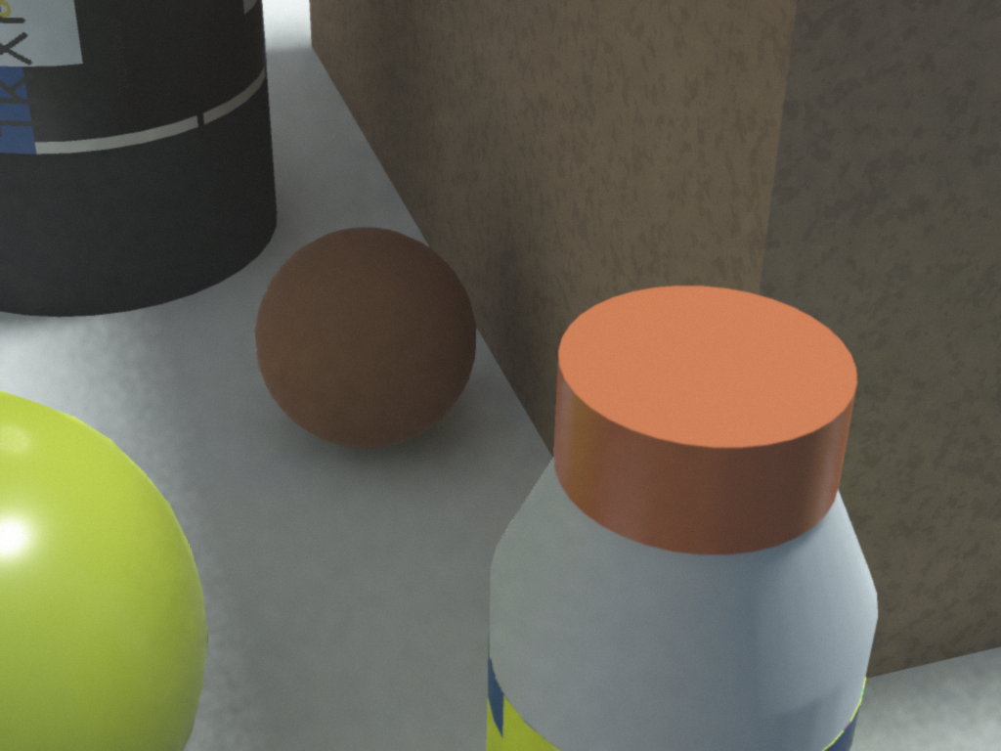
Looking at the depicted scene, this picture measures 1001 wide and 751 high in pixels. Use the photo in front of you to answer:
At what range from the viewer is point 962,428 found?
0.739ft

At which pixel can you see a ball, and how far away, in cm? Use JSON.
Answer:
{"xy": [366, 337], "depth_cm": 27.4}

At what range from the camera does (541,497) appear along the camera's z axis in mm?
163

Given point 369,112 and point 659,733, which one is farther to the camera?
point 369,112

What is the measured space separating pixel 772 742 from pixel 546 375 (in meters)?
0.146

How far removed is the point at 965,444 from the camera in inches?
8.95

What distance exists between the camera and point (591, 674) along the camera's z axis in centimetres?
15.4

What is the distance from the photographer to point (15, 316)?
0.340 meters

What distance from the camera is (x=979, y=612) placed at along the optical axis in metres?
0.250

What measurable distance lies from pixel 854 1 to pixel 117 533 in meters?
0.111

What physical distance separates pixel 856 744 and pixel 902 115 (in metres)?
0.102

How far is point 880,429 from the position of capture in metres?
0.220

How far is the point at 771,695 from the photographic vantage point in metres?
0.153

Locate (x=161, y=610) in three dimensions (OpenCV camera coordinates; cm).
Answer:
(-4.3, 3.0, 19.3)

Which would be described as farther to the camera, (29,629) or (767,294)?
(767,294)

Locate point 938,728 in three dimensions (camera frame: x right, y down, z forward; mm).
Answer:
(70, 56, 241)

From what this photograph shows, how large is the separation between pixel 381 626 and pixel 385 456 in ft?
0.160

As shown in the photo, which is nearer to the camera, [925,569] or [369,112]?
[925,569]
